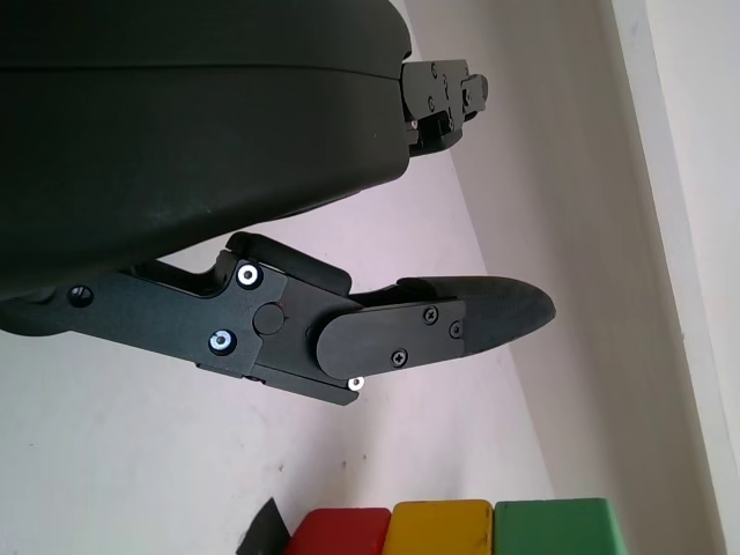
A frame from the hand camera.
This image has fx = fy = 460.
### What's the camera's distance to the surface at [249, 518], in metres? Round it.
approx. 0.21 metres

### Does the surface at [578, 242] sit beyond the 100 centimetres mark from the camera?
no

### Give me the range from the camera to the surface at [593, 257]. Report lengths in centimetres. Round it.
approx. 47 centimetres

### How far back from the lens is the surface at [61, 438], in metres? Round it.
approx. 0.15 metres

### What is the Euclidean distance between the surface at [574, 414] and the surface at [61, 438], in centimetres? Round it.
approx. 57 centimetres

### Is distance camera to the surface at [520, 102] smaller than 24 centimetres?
no

